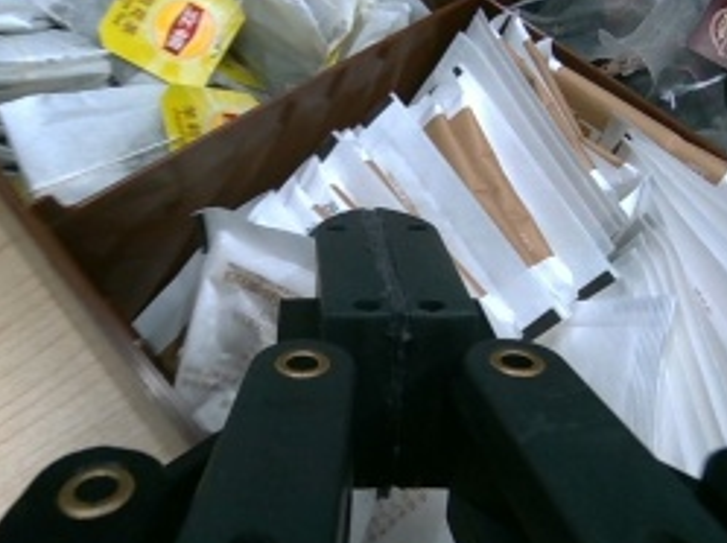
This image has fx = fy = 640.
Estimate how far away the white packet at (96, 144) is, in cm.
13.6
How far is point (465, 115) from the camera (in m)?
0.147
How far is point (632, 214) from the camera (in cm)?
12.6
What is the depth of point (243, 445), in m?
0.063
